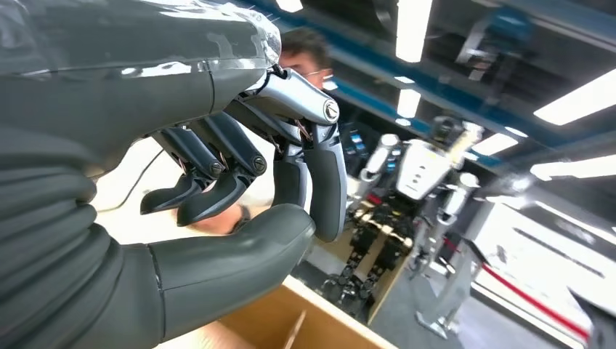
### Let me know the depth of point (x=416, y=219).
Approx. 2.27 meters

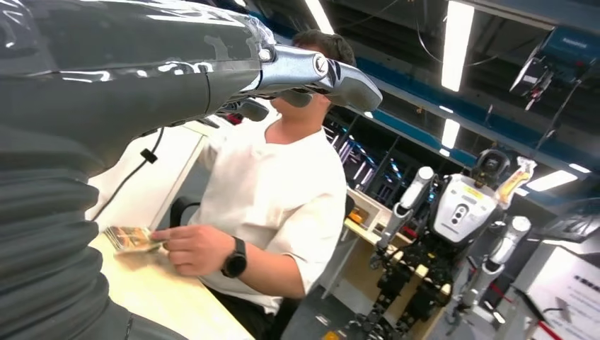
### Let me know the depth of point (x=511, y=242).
Approx. 1.77 meters

